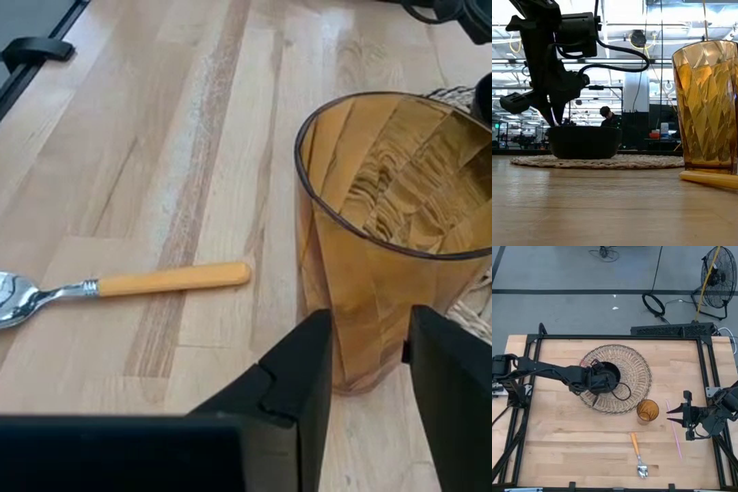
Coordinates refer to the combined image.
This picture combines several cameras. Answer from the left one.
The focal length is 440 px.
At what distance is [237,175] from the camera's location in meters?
0.375

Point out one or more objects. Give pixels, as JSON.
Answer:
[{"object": "glass", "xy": [410, 217]}]

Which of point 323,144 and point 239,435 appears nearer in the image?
point 239,435

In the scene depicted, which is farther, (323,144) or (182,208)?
(182,208)

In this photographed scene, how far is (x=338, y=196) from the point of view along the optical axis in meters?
0.211

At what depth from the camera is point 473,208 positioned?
0.179 m

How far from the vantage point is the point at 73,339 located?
28.6cm

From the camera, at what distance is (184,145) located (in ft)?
1.304

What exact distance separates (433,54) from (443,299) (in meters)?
0.476

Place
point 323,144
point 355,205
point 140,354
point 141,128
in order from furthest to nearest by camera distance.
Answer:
point 141,128 > point 140,354 > point 355,205 > point 323,144

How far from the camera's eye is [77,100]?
0.434m

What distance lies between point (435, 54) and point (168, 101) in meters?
0.330

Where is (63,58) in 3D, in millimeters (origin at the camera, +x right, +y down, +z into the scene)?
(-176, -186, 471)

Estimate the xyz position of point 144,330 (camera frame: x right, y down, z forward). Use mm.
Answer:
(-61, 52, 289)

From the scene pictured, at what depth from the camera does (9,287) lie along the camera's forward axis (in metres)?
0.289

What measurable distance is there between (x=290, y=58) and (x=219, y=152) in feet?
0.588

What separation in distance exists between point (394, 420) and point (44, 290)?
234 mm

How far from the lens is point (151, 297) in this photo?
0.995 ft
